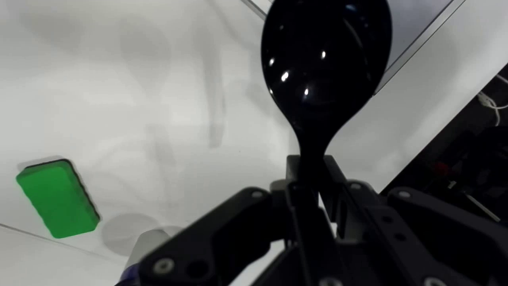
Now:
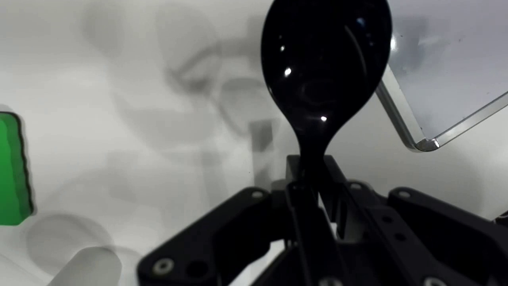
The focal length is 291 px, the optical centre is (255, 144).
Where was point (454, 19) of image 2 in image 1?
out of view
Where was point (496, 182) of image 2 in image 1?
[434, 105]
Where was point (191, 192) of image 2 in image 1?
[202, 176]
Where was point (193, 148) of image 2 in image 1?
[193, 146]
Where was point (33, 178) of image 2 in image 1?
[91, 196]
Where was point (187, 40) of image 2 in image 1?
[163, 74]
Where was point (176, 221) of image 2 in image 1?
[198, 198]
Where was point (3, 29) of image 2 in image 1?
[38, 106]
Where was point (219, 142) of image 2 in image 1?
[210, 137]
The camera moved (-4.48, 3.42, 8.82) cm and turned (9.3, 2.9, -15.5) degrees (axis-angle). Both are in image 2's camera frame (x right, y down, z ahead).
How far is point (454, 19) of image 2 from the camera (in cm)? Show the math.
Match in image 1: out of view, so can't triangulate
Depth by eye ≈ 26.1 cm
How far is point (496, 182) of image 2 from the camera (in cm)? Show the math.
Match in image 1: (434, 105)
Lens distortion: small
Corrected for the turn = (434, 105) rotated by (-9.3, -2.9, 15.5) degrees = (413, 198)
Disparity in x = 413 - 496 = -83 px
Pixels from centre = 413 - 255 = 158 px
Depth = (focal length × move right - pixels from centre × move ahead) / disparity = (291 × (-4.48) - 158 × 8.82) / (-83) = (-1303.68 - 1393.56) / (-83) = -2697.24 / (-83) = 32.5 cm
